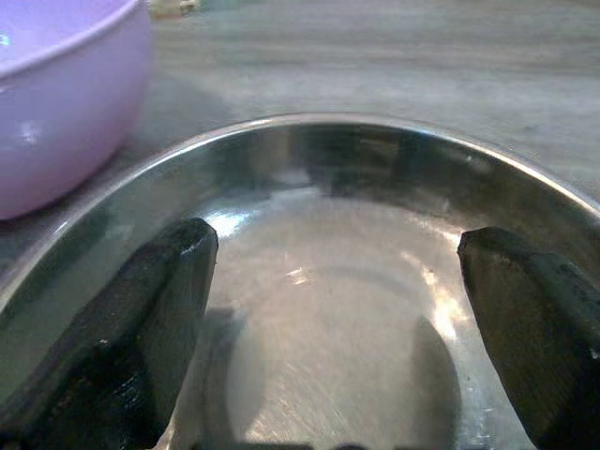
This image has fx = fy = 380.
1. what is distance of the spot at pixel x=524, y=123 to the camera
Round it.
around 18cm
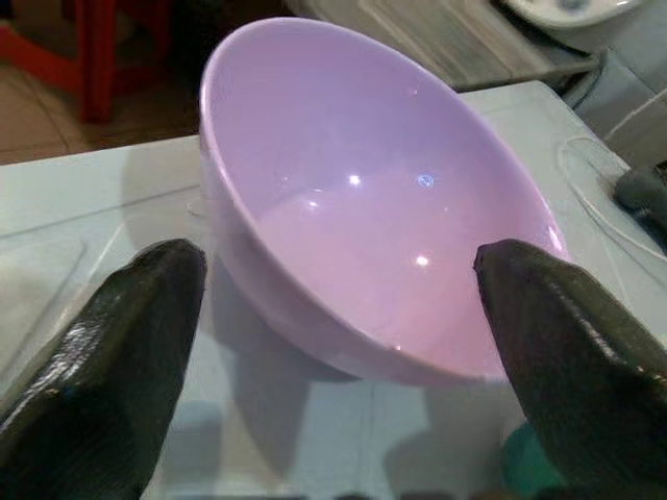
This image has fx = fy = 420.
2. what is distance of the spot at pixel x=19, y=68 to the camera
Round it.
around 89cm
